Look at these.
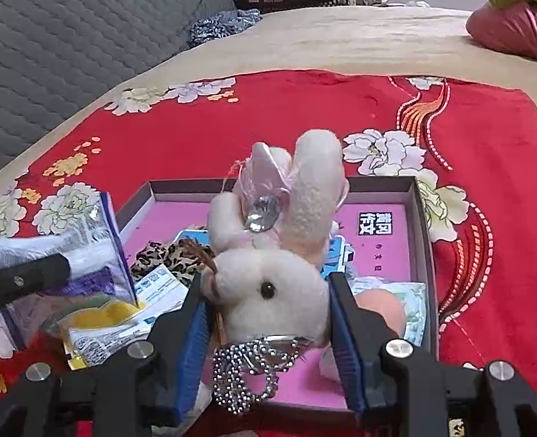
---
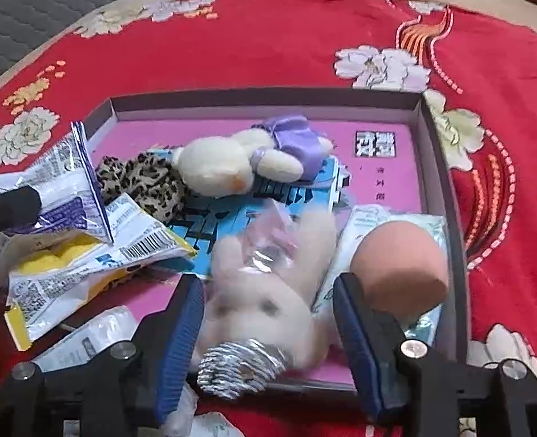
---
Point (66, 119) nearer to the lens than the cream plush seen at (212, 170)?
No
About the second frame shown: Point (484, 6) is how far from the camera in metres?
0.507
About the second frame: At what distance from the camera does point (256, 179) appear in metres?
0.246
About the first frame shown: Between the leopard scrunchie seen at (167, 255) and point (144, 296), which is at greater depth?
leopard scrunchie seen at (167, 255)
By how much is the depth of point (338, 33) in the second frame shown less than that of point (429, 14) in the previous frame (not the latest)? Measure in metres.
0.757
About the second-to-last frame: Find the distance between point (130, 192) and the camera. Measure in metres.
0.428
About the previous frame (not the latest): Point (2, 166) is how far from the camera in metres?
0.589
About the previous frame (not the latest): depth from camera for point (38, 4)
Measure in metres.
0.617
